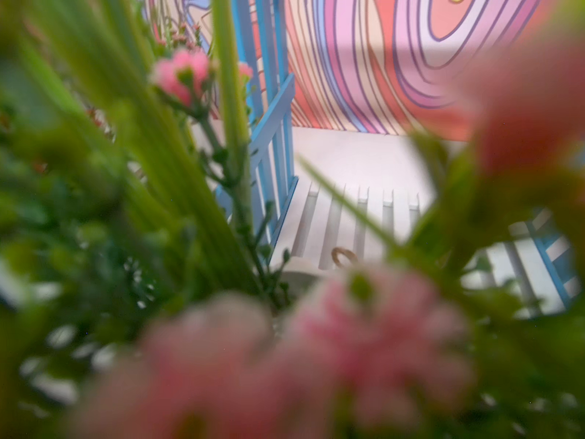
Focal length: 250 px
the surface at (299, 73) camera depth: 46 cm
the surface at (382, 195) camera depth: 33 cm
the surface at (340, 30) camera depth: 40 cm
